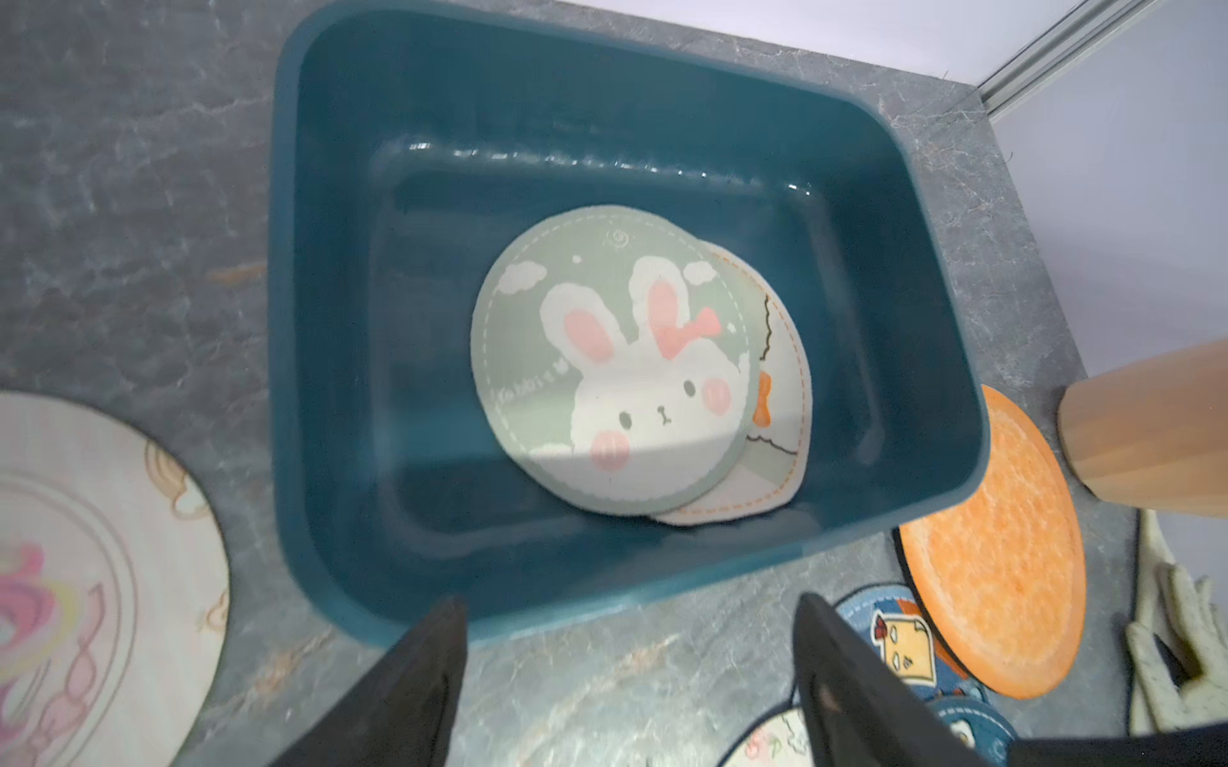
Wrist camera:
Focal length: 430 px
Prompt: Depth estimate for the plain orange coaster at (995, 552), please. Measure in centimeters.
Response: Around 32.1 centimeters.

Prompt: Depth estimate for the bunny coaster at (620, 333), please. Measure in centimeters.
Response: Around 25.8 centimeters.

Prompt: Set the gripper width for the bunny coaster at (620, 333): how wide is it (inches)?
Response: That'd be about 7.1 inches.

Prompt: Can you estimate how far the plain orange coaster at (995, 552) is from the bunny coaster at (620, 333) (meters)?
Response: Just about 0.323 meters.

